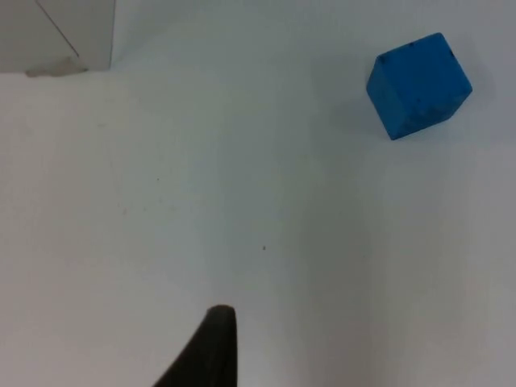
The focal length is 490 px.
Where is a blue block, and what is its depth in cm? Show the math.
Position in the image: (419, 85)
Edge pixels: (374, 107), (460, 64)
Size in the image = √((460 - 374)² + (107 - 64)²) = 96 px
Actual size ≈ 6.8 cm
Distance from the camera = focal length · actual size / size in the image = 490 · 6.8 / 96 = 34.7 cm
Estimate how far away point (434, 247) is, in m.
0.362
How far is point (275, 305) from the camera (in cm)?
35.8
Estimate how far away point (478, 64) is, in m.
0.397
